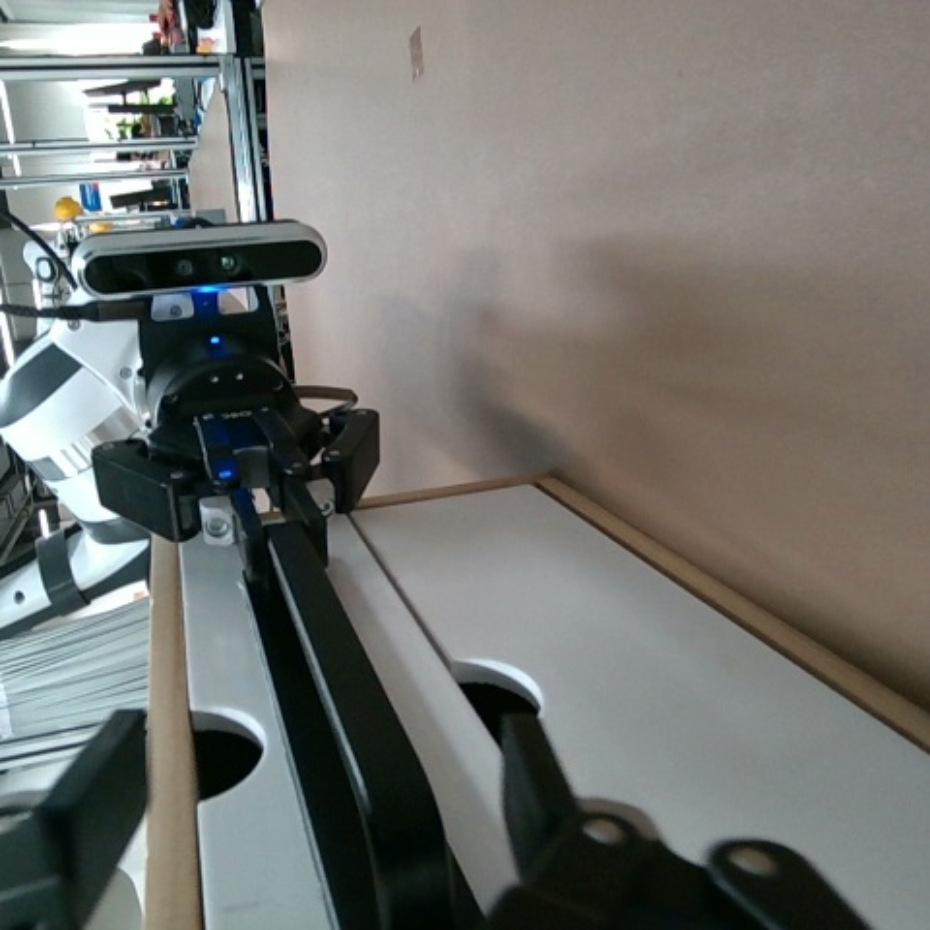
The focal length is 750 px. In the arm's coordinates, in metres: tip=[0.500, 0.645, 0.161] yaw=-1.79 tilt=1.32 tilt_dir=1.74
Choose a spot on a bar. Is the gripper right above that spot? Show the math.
Bar: pixel (316, 642)
Going straight down, the gripper lands at: (910, 606)
Offset right in the image ≈ -0.024 m
Offset up in the image ≈ 0.009 m, ignoring height (the point only appears below the landing spot because of the viewpoint)
Image right, in the arm's axes = (cos(yaw), sin(yaw)) = (cos(-1.79), sin(-1.79)) = (-0.217, -0.976)
Image up, in the arm's axes = (-sin(yaw), cos(yaw)) = (0.976, -0.217)
Move = offset right × image right + offset up × image up = -0.024 × (-0.217, -0.976) + 0.009 × (0.976, -0.217) = (0.014, 0.021) m
New position = tip + move = (0.500, 0.645) + (0.014, 0.021) = (0.514, 0.666) m
Distance to move = √(0.014² + 0.021²) = 0.025 m
Lined up (within 0.02 m)? 0.025 ≥ 0.02, so no
